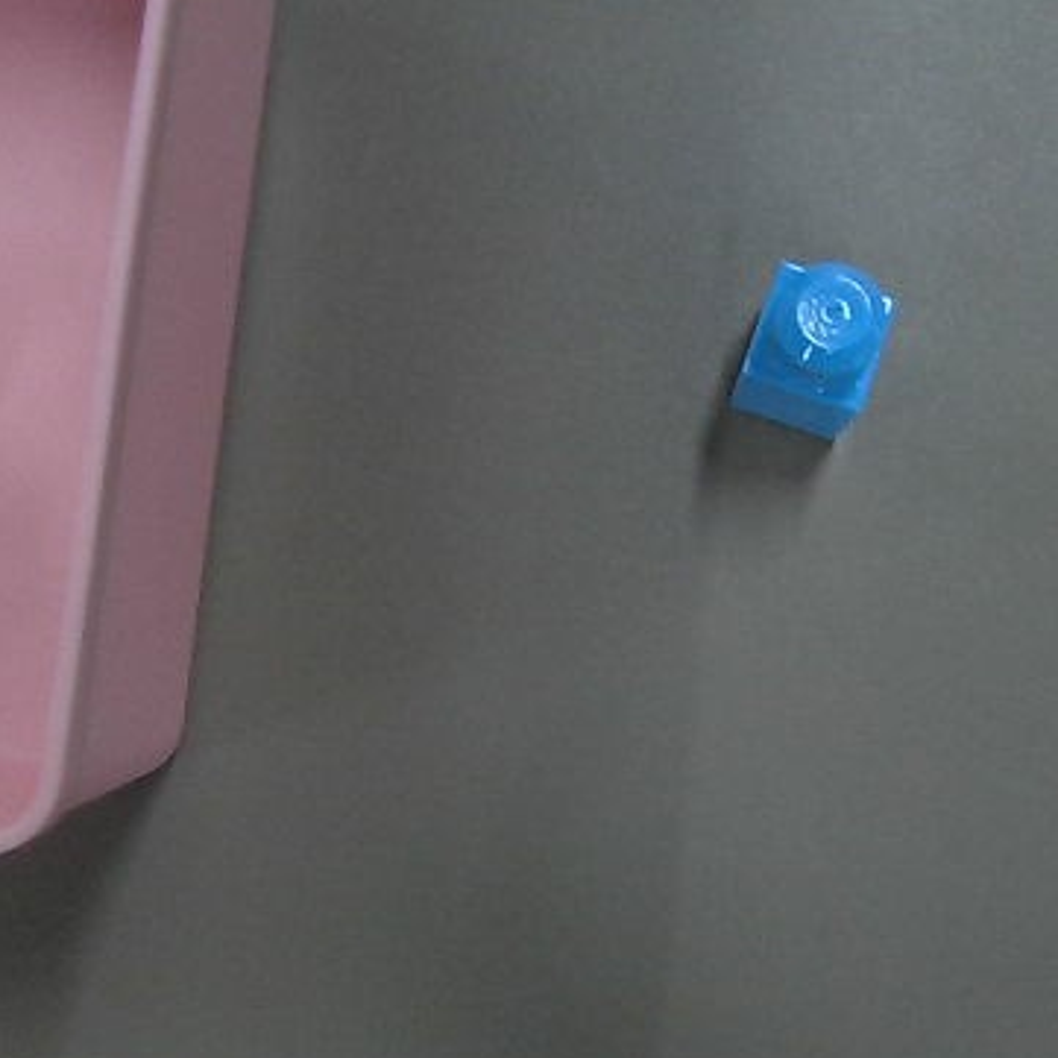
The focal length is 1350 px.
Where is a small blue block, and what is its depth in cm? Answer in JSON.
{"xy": [810, 364], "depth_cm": 32.1}
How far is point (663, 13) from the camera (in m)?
0.38
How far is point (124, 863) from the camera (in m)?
0.36
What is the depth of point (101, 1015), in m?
0.35
